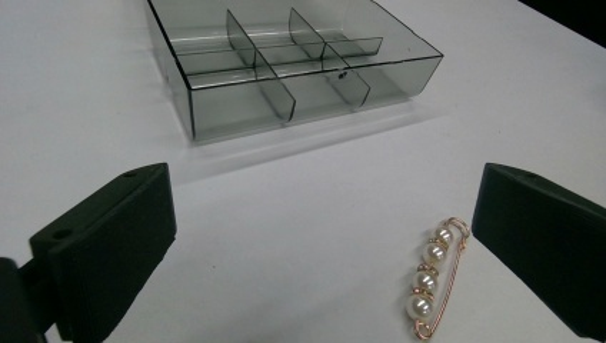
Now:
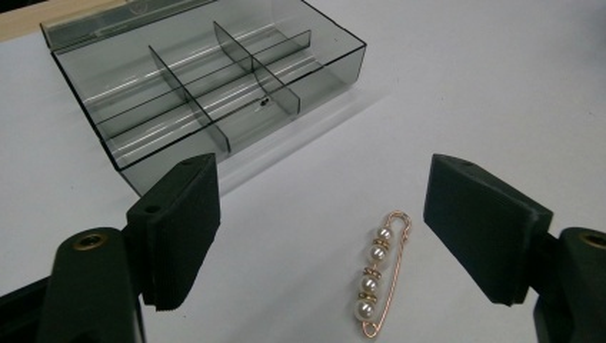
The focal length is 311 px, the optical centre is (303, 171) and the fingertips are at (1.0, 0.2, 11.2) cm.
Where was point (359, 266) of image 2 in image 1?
[412, 263]
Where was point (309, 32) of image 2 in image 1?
[381, 39]
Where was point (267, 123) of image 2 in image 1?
[327, 108]
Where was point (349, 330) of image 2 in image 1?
[398, 327]
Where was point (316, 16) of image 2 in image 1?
[393, 24]
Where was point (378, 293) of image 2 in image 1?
[434, 293]
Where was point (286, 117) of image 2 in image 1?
[346, 107]
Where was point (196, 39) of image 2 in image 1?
[269, 24]
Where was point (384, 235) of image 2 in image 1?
[443, 236]
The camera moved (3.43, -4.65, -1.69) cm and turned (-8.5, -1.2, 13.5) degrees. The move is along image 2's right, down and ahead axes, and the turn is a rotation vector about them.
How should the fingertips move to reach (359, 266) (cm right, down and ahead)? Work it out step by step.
Same point in image 1: (412, 263)
Lens distortion: small
With the camera's turn undone = (412, 263) rotated by (8.5, 1.2, -13.5) degrees = (429, 188)
Disparity in y = 188 - 266 = -78 px
Pixels from centre = 188 - 171 = 17 px
Depth = (focal length * move down - pixels from centre * move ahead) / disparity = (311 * (-4.65) - 17 * (-1.69)) / (-78) = (-1446.15 - (-28.73)) / (-78) = -1417.42 / (-78) = 18.2 cm
Right of the camera = (x - centre x) * depth / focal length = (359 - 303) * 18.2 / 311 = 3.3 cm
Down from the camera = (y - centre y) * depth / focal length = (266 - 171) * 18.2 / 311 = 5.6 cm
Offset = (right, down, depth) - fingertips = (3.3, 5.6, 18.2) - (1.0, 0.2, 11.2) = (2.3, 5.4, 7.0) cm
If I closed now, would that point be between the fingertips? no
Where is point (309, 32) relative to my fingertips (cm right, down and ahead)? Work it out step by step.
Same point in image 1: (381, 39)
Lens distortion: small
With the camera's turn undone = (381, 39) rotated by (8.5, 1.2, -13.5) degrees = (353, -37)
Disparity in y = -37 - 32 = -69 px
Pixels from centre = -37 - 171 = -208 px
Depth = (focal length * move down - pixels from centre * move ahead) / disparity = (311 * (-4.65) - (-208) * (-1.69)) / (-69) = (-1446.15 - 351.52) / (-69) = -1797.67 / (-69) = 26.1 cm
Right of the camera = (x - centre x) * depth / focal length = (309 - 303) * 26.1 / 311 = 0.5 cm
Down from the camera = (y - centre y) * depth / focal length = (32 - 171) * 26.1 / 311 = -11.7 cm
Offset = (right, down, depth) - fingertips = (0.5, -11.7, 26.1) - (1.0, 0.2, 11.2) = (-0.5, -11.9, 14.9) cm
If I closed now, would that point be between the fingertips? no
